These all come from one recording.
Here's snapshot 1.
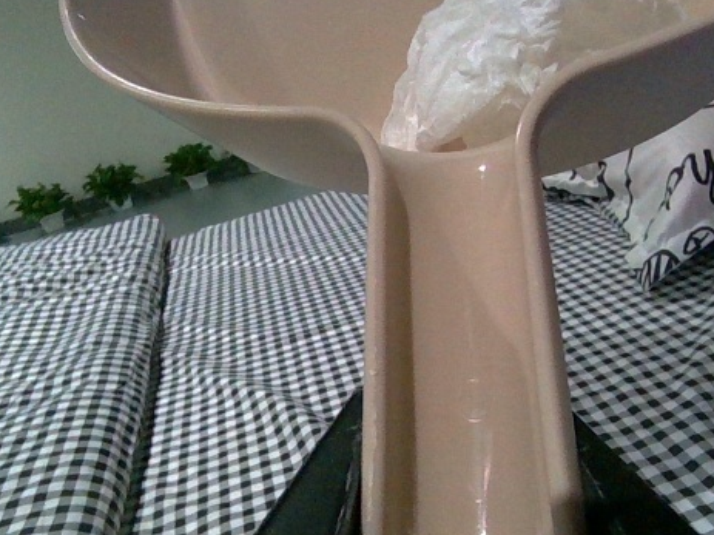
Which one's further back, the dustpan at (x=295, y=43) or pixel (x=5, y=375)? Pixel (x=5, y=375)
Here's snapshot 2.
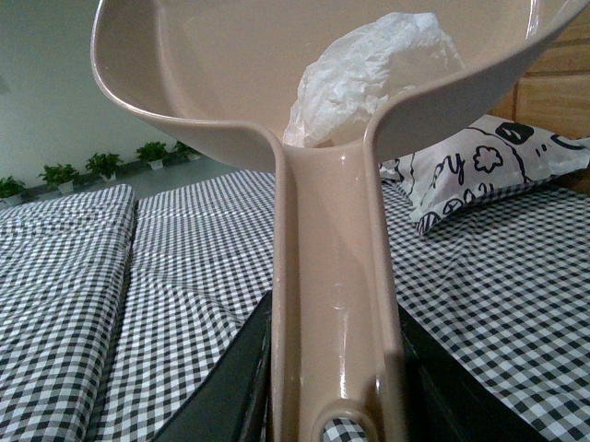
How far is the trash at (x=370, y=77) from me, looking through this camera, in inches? 5.3 inches
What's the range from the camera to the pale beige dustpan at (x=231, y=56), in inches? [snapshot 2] 8.1 inches
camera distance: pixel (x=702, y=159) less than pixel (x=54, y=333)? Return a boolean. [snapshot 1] True
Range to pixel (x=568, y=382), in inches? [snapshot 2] 16.6 inches
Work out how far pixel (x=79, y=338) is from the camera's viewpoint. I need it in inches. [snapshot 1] 35.7 inches
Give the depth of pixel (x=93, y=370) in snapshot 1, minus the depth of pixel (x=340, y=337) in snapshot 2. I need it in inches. 28.0 inches
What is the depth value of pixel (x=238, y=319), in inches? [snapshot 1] 39.4 inches
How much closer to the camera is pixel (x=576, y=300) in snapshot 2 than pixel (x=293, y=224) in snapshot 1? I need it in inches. 34.0 inches
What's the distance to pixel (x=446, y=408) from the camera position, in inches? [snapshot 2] 2.5 inches
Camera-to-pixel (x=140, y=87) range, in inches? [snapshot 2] 7.6 inches
